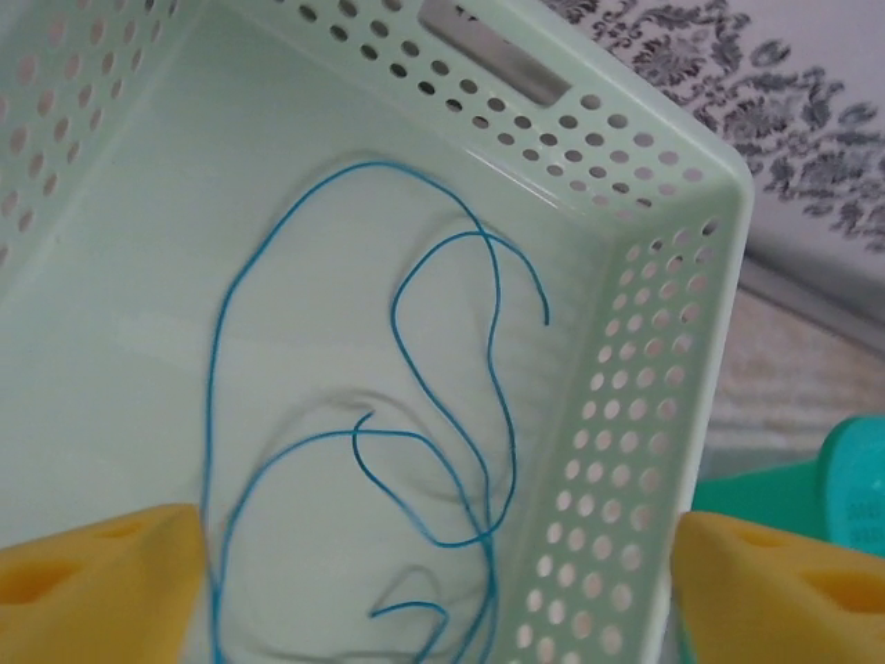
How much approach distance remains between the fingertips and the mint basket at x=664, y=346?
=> 14.1 centimetres
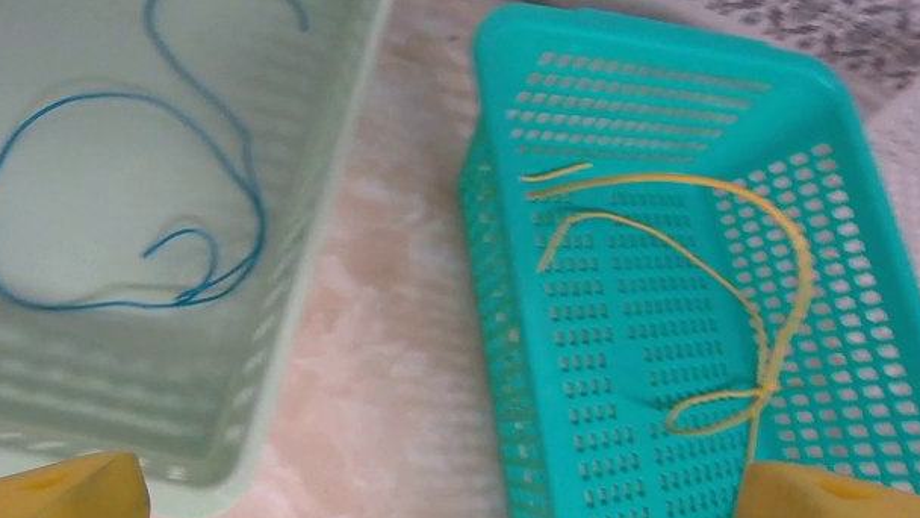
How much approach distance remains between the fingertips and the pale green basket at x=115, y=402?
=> 13.6 centimetres
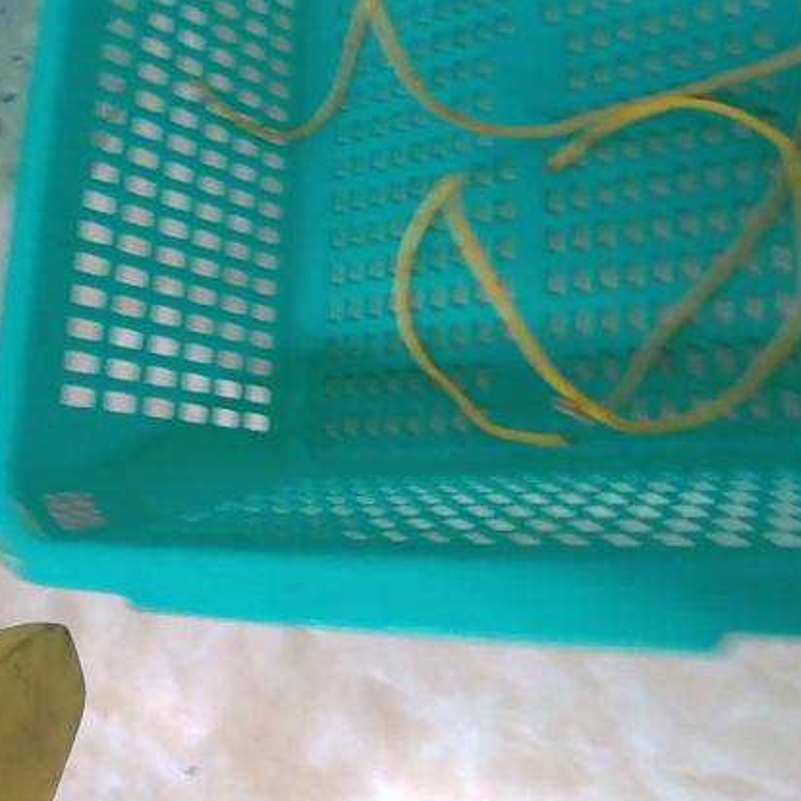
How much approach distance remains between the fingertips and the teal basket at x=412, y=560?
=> 5.4 centimetres
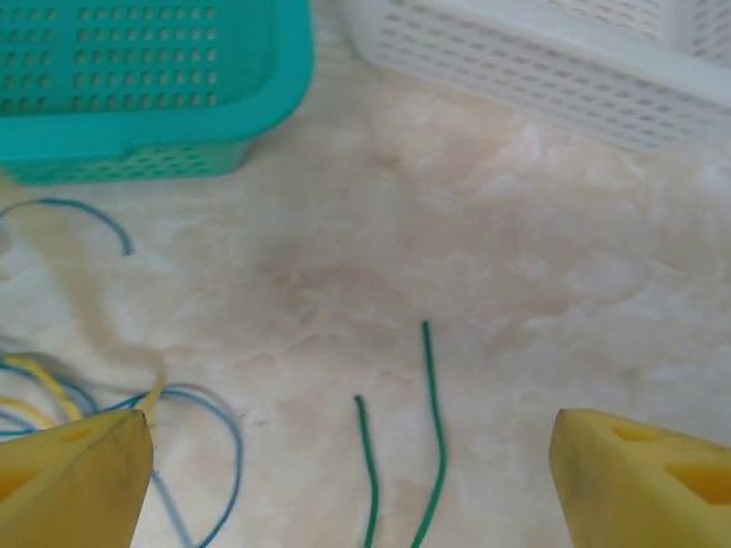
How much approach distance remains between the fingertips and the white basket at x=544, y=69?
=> 18.0 centimetres
